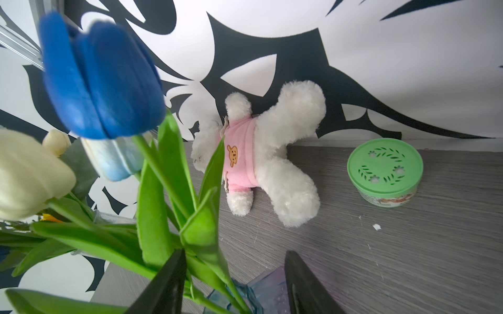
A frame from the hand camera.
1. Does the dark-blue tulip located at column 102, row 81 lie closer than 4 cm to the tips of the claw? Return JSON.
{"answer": false}
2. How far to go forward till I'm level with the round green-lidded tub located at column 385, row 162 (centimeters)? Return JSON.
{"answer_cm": 11.6}
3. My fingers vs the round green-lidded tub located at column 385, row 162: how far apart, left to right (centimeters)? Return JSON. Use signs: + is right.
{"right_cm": 16.2}
